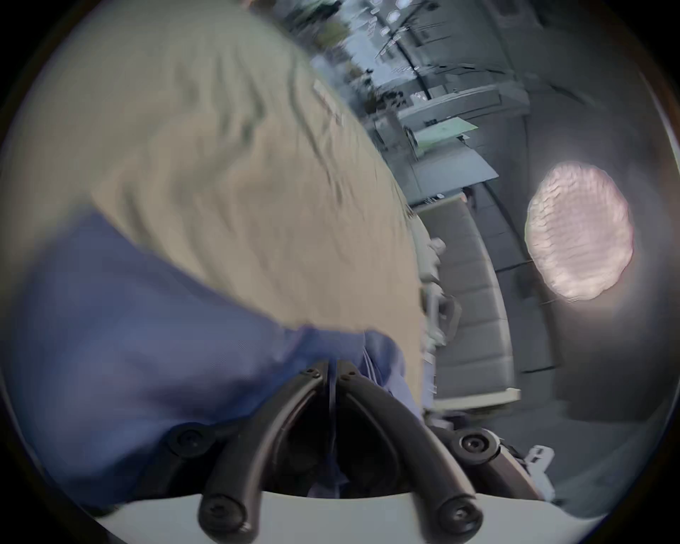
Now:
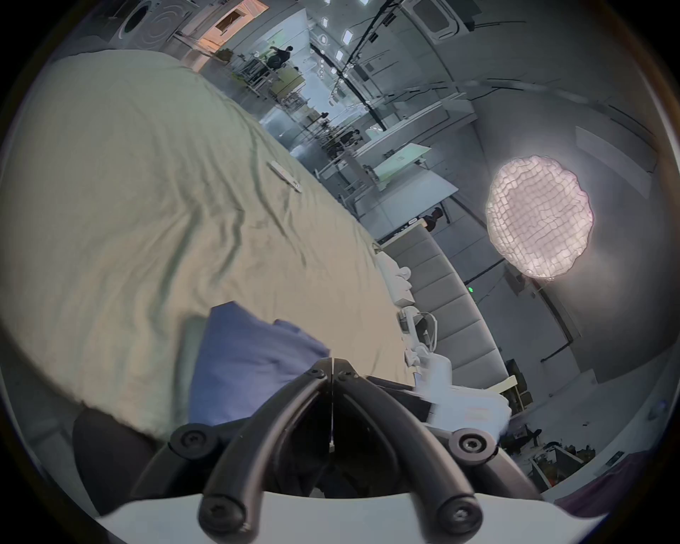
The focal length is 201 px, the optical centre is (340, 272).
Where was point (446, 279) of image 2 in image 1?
[475, 264]
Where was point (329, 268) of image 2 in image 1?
[365, 216]
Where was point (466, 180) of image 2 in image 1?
[507, 170]
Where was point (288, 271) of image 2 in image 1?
[316, 204]
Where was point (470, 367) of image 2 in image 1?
[479, 367]
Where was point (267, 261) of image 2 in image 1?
[289, 182]
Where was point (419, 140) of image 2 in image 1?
[466, 117]
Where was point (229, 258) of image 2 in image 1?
[228, 160]
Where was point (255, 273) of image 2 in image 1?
[266, 194]
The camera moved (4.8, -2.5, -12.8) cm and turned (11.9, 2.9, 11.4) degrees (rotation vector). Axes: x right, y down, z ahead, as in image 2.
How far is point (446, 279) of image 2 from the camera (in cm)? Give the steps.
Same point in image 1: (475, 264)
Lens distortion: too large to triangulate
Depth ≈ 103.0 cm
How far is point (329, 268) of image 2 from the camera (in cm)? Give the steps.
Same point in image 1: (365, 216)
Lens distortion: small
Without the rotation = (365, 216) rotated by (-11.9, -2.9, -11.4) degrees = (347, 256)
Shift in x = 347 - 329 = 18 px
Pixels from centre = 347 - 340 = 7 px
Depth = (focal length × move right - pixels from centre × move ahead) / shift = (201 × 4.8 - 7 × (-12.8)) / 18 = (964.8 - (-89.6)) / 18 = 1054.4 / 18 = 58.6 cm
